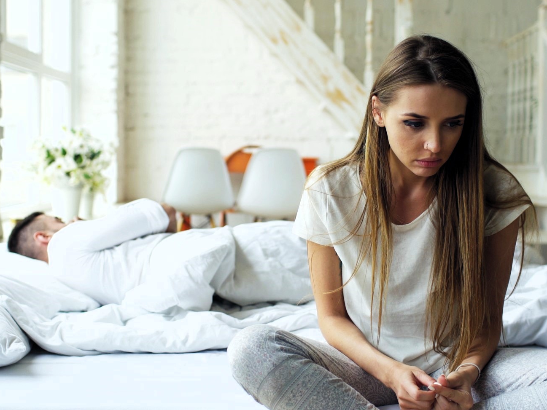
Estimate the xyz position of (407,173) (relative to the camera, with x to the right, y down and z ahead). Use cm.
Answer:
(30, -7, 129)

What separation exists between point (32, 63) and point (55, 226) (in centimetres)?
192

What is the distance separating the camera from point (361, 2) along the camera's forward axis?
4730 mm

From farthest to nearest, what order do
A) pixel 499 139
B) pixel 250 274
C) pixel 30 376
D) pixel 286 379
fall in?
pixel 499 139 → pixel 250 274 → pixel 30 376 → pixel 286 379

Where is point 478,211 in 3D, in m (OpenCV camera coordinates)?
(0.42, 0.01, 1.19)

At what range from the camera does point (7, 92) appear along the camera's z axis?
339 cm

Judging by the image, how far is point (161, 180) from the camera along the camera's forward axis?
451 centimetres

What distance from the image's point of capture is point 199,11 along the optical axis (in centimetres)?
439

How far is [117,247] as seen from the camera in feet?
6.00

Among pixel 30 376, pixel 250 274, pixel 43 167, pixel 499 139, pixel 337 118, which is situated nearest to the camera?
pixel 30 376

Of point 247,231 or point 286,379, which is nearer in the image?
point 286,379

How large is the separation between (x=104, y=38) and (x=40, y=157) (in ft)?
5.50

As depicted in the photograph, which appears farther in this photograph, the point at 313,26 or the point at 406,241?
the point at 313,26

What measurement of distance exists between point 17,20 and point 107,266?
7.89 feet

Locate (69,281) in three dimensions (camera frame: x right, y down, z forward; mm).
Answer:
(-617, 233, 1766)

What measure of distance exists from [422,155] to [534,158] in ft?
10.9

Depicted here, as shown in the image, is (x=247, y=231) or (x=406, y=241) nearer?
(x=406, y=241)

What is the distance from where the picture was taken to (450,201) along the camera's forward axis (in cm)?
122

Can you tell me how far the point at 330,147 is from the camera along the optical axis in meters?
4.37

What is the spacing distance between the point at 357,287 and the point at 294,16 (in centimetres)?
297

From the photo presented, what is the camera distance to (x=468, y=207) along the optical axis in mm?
1195

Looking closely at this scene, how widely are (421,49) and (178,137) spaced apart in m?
3.47

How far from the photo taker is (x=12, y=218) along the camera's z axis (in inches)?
118
